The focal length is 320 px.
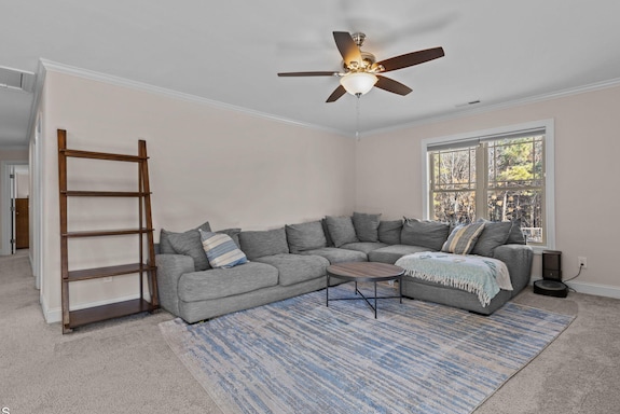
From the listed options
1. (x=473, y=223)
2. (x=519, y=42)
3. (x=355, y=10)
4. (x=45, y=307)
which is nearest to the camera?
(x=355, y=10)

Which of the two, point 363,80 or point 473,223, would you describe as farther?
point 473,223

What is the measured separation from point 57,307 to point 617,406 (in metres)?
4.41

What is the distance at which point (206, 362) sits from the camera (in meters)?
2.36

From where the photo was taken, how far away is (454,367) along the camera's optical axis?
2.22 m

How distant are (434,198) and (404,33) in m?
3.32

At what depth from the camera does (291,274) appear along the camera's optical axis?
3781mm

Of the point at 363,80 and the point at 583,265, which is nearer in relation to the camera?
the point at 363,80

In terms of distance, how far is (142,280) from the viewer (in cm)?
366

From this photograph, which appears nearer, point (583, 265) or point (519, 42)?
point (519, 42)

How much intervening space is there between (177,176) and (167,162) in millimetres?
199

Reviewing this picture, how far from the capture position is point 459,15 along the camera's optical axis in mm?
2294

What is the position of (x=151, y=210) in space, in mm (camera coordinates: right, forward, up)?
(-1793, 3741, -40)

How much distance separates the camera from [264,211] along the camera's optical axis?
4.96m

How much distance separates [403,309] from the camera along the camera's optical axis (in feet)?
11.0

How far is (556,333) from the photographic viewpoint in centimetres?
271

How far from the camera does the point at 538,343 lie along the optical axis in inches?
100

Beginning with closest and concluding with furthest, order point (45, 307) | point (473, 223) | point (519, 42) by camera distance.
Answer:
point (519, 42) → point (45, 307) → point (473, 223)

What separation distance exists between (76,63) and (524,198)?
5.46m

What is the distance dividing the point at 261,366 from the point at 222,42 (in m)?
2.55

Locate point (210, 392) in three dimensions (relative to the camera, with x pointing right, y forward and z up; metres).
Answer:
(-0.60, 1.99, -1.12)

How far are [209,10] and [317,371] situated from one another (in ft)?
8.50

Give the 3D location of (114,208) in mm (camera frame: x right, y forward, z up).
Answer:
(-2098, 3566, -15)
